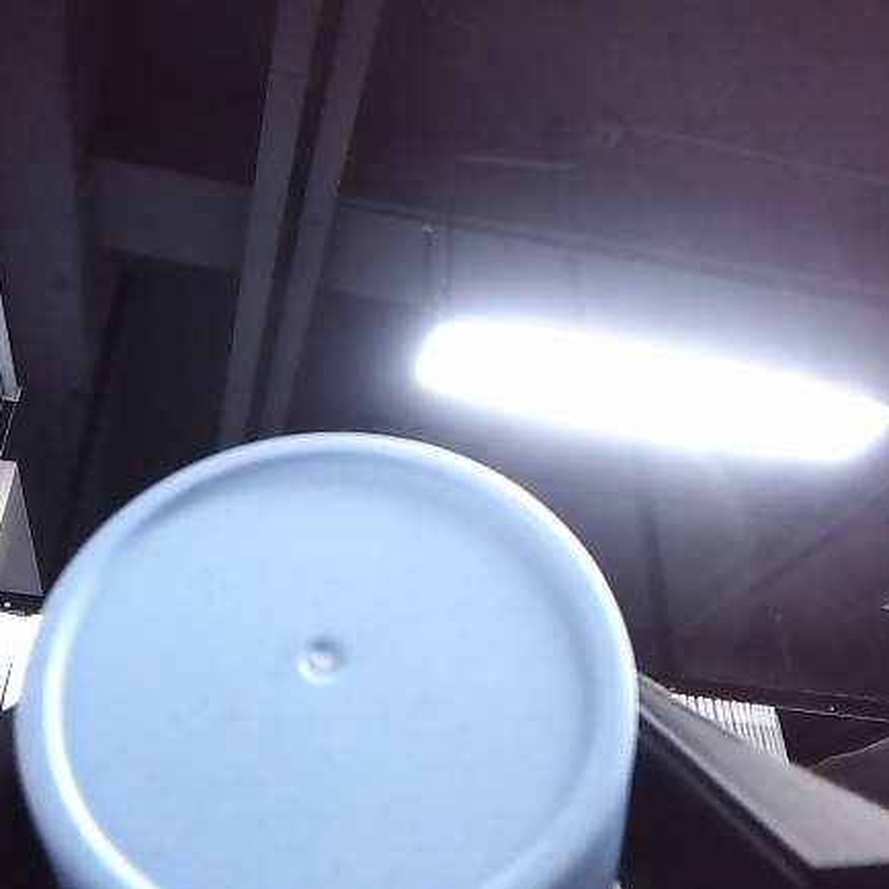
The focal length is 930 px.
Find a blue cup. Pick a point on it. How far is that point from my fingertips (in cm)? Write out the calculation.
Where the fingertips would meet: pixel (338, 680), depth ≈ 13.3 cm
Blue cup: pixel (324, 699), depth ≈ 9.6 cm
Ahead = object depth - fingertip depth = 9.6 - 13.3 = -3.7 cm
Right of the fingertips ≈ -0.1 cm
Down from the fingertips ≈ -0.6 cm
Total distance = √(ahead² + right² + down²) = √((-3.7)² + (-0.1)² + (-0.6)²) = 3.7 cm
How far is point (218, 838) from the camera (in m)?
0.086
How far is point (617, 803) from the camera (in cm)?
8.8
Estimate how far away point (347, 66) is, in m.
2.129
